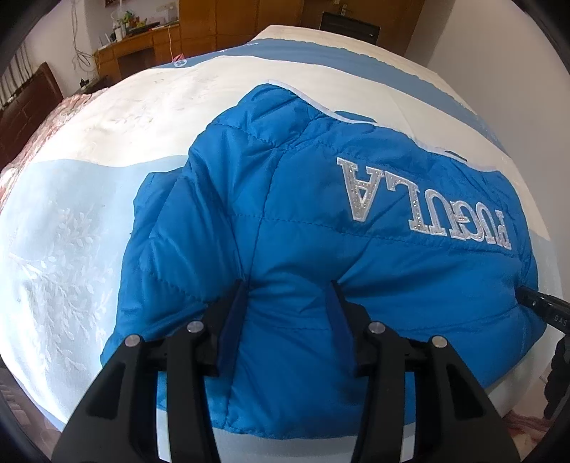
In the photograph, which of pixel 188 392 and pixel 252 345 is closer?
pixel 188 392

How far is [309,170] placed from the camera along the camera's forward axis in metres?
0.128

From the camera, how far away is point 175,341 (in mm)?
64

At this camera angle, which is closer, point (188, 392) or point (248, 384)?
point (188, 392)

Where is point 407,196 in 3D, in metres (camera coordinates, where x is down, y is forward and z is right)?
(-0.026, 0.132, 0.083)

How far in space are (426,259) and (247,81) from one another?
0.345 meters

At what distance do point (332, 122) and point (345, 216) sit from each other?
0.094 meters

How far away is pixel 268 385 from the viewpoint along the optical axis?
82mm

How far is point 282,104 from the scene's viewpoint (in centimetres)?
15.6

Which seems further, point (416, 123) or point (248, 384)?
point (416, 123)

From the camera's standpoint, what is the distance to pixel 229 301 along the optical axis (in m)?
0.090

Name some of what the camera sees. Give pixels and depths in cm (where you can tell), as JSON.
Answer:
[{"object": "cluttered desk", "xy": [139, 46]}, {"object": "bright blue quilted jacket", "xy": [285, 214], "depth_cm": 11.6}, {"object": "bed", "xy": [71, 221]}]

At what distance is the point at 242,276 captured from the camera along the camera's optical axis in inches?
4.33

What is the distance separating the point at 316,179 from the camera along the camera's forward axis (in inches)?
4.94

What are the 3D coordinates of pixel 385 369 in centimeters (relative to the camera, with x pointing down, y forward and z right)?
(4.2, 5.4, 3.1)

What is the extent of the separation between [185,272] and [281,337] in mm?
55

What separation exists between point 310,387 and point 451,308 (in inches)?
3.99

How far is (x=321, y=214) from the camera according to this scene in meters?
0.117
